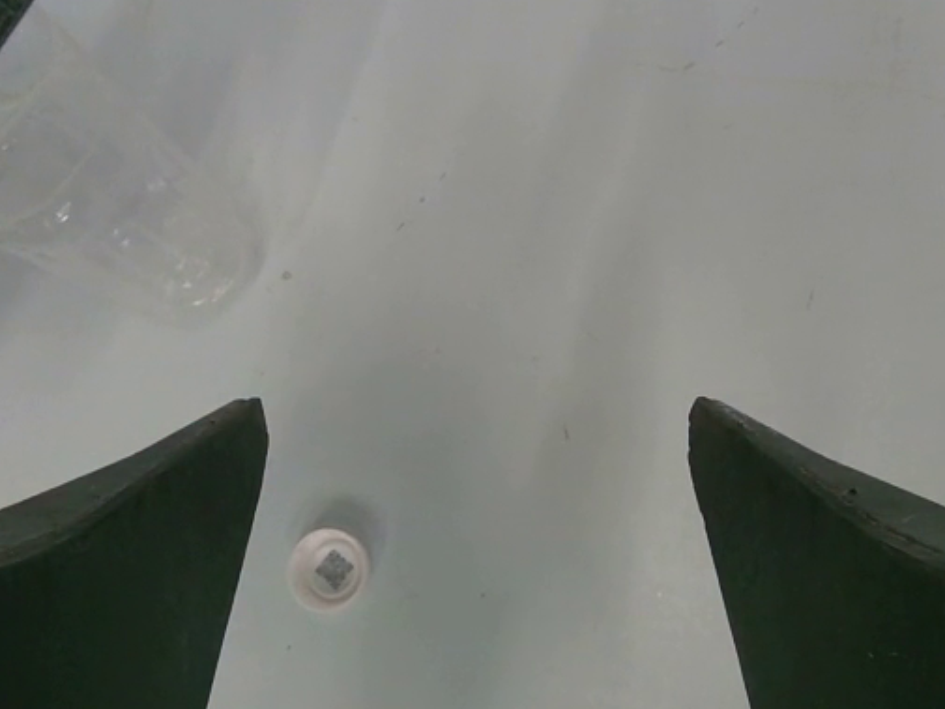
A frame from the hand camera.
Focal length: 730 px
How much is the width of the small round white plastic cap? Give it in inches.
=> Around 1.3 inches
distance from camera to the small round white plastic cap? Give it in inches.
=> Around 11.3 inches
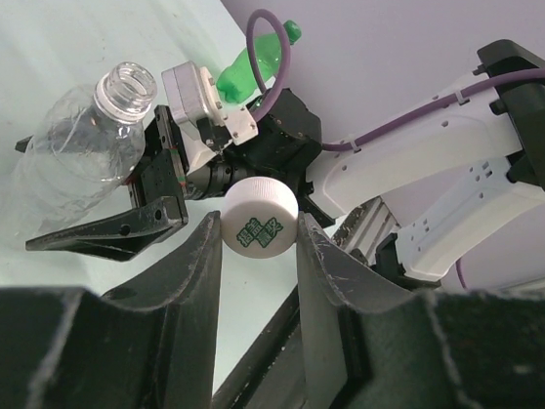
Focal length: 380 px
distance from camera to the green bottle? Give it in inches.
=> Around 24.0 inches
